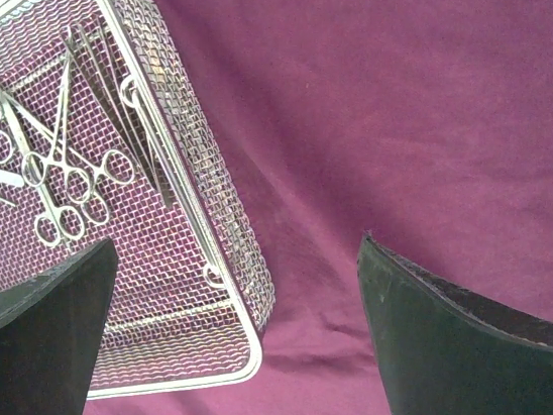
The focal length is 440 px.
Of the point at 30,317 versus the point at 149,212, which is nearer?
the point at 30,317

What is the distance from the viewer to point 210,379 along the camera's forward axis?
266mm

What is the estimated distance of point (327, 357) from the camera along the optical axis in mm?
313

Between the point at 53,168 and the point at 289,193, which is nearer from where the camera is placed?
the point at 289,193

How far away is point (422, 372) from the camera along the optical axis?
101 millimetres

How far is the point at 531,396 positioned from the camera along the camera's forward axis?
0.215ft

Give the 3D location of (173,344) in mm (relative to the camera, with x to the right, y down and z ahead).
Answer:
(-80, 105, 328)

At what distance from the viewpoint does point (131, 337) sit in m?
0.36

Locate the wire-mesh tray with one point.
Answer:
(222, 211)

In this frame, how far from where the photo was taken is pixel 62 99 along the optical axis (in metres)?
0.30

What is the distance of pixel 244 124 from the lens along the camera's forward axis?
0.28m

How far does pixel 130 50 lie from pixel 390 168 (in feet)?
0.52

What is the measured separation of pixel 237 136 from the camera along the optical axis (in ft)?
0.91

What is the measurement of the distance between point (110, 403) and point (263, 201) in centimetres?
25.8

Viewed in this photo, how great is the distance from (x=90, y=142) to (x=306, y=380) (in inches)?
9.29

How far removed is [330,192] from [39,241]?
250mm

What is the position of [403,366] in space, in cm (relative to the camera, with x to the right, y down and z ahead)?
(3.1, 4.0, 11.2)

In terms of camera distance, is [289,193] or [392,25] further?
[289,193]
